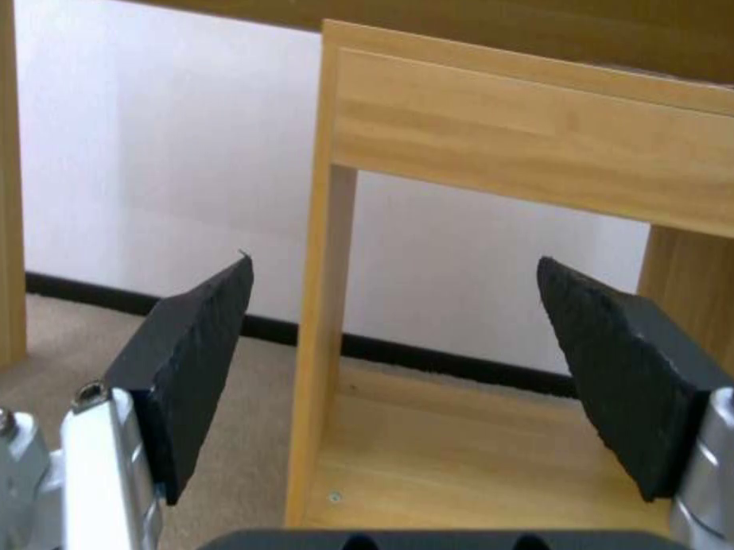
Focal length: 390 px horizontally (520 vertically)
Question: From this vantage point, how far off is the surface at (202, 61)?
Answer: Looks like 98.7 centimetres.

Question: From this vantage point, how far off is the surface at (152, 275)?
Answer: Looks like 108.9 centimetres.

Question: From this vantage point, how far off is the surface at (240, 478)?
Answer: Looks like 61.6 centimetres.

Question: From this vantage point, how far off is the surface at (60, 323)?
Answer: Looks like 91.0 centimetres.

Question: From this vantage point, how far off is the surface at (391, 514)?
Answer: Looks like 47.0 centimetres.

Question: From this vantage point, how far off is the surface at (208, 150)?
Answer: Looks like 102.4 centimetres.

